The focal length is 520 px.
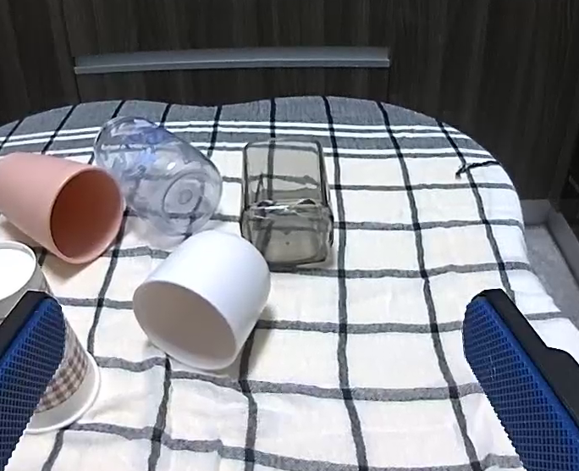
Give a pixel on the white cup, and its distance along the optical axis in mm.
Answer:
(203,300), 265 mm

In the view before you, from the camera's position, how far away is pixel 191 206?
15.05 inches

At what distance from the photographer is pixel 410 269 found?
14.47 inches

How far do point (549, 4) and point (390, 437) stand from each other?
2.766 ft

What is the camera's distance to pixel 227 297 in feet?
0.899

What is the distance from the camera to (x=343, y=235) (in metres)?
0.399

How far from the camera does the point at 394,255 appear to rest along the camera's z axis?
38.0 centimetres

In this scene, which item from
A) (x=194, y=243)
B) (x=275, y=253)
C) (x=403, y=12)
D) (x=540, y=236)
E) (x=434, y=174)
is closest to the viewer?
(x=194, y=243)

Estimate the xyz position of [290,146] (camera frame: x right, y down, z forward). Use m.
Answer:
(0.001, -0.084, 0.485)

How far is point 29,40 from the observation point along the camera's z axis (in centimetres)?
84.2

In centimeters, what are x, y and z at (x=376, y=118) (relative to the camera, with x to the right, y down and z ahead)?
(9.5, -12.5, 54.9)

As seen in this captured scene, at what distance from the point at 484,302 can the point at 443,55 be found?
86.0cm

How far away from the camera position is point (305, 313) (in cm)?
33.8

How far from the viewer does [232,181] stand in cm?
45.9

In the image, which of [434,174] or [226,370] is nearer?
[226,370]

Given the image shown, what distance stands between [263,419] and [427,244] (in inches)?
7.41

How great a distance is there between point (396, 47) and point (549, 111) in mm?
348

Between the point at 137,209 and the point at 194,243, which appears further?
the point at 137,209
